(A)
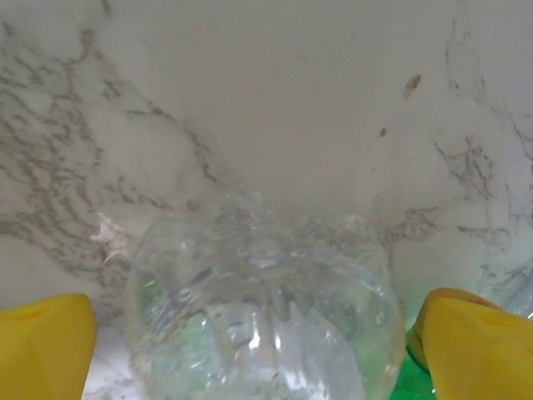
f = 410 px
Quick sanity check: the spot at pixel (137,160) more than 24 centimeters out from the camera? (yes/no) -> no
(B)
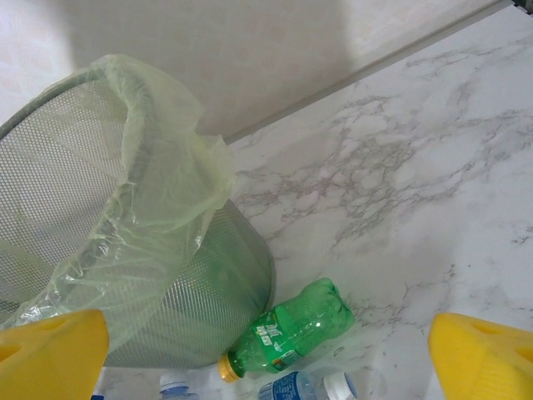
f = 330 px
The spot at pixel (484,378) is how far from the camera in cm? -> 7.1 centimeters
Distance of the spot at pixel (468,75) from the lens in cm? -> 46.9 centimeters
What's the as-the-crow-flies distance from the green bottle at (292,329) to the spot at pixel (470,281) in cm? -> 19.6 centimeters
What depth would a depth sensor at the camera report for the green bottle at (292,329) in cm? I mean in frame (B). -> 34.0 centimeters
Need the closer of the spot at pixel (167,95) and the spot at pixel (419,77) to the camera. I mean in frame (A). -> the spot at pixel (167,95)
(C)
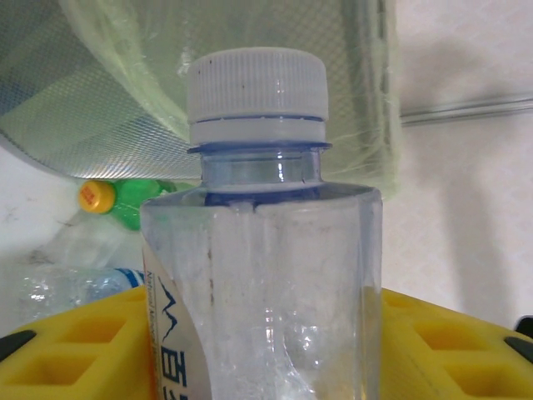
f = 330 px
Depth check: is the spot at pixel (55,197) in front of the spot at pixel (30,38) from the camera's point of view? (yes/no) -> no
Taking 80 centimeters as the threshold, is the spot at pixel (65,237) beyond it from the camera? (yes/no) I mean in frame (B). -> no
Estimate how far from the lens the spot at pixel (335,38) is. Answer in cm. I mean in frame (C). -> 11.5 centimeters
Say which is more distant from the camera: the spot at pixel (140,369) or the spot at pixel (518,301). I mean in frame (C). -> the spot at pixel (518,301)
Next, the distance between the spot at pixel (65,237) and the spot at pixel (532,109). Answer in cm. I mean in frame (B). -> 60.3 centimeters
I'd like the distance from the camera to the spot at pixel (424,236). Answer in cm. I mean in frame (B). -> 38.6 centimeters
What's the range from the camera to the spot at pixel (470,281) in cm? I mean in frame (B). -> 34.3 centimeters
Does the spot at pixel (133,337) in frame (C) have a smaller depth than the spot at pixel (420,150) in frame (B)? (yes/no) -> yes
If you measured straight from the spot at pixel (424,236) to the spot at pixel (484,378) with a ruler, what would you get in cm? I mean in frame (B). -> 34.4 centimeters
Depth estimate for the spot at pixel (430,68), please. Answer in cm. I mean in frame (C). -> 67.0 centimeters
